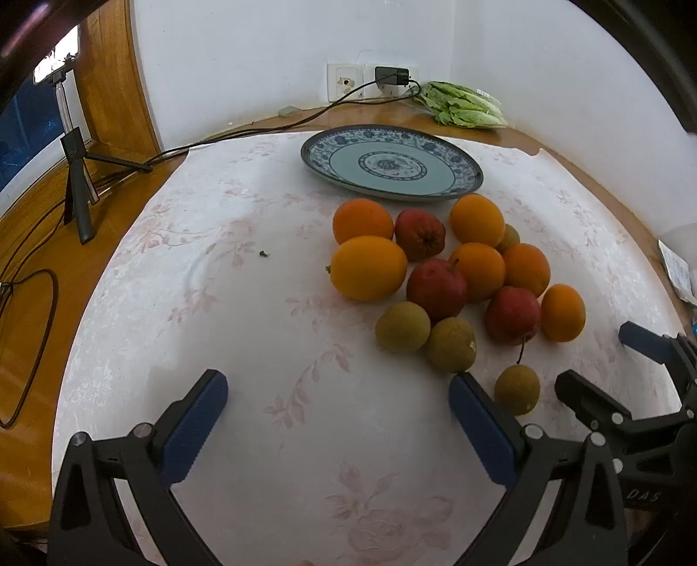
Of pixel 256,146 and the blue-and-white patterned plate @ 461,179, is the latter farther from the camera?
no
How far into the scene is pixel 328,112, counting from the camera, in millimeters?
Pixel 328,112 sits about 397 mm away.
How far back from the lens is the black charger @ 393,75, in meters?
Estimated at 0.377 m.
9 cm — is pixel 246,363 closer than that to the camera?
no
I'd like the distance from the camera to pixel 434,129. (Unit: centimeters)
I'd say 35.7 cm.
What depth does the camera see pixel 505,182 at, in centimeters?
24.0 cm, roughly.
